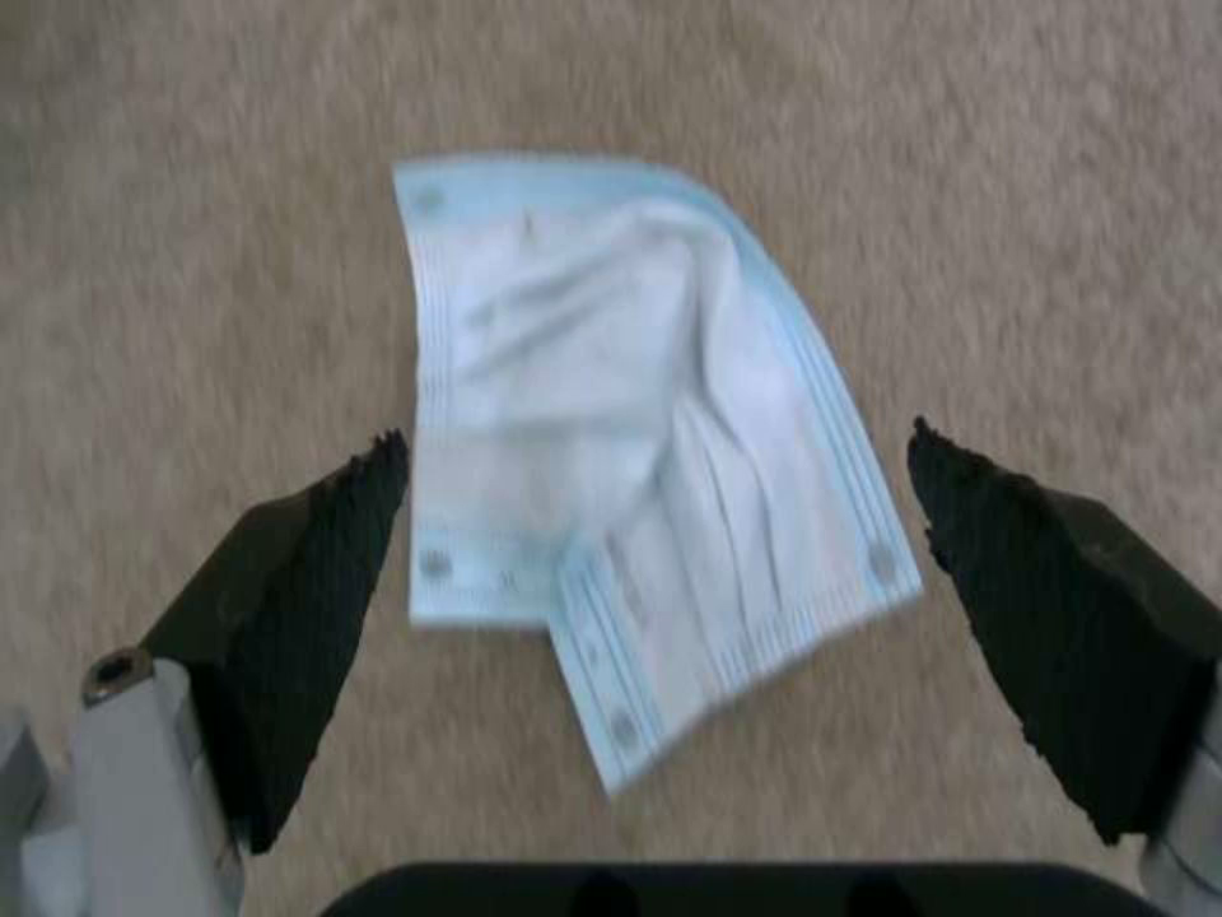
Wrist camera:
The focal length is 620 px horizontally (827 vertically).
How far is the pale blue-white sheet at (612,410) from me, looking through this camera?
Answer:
Depth: 5.6 in.
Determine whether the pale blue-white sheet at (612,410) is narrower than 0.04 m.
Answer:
no
